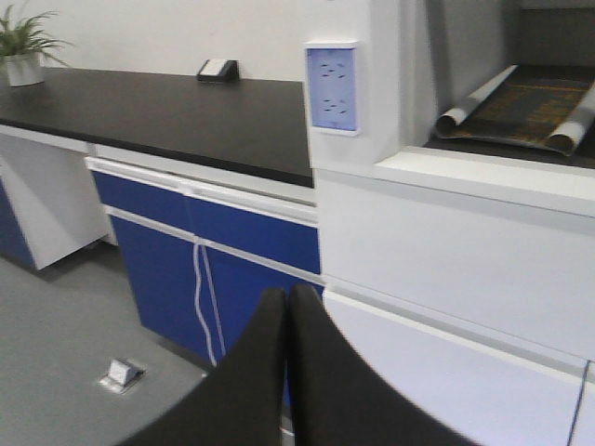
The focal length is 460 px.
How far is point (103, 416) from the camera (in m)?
1.335
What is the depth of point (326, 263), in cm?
74.0
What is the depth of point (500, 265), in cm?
56.0
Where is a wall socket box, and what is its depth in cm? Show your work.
Location: (331, 60)
Opposite edges: (331, 43), (333, 132)
Size in pixels = sqrt((333 - 331)^2 + (132 - 43)^2) = 89 px
Actual size ≈ 11.3 cm
Distance = focal length * actual size / size in pixels = 460 * 11.3 / 89 = 58.4 cm
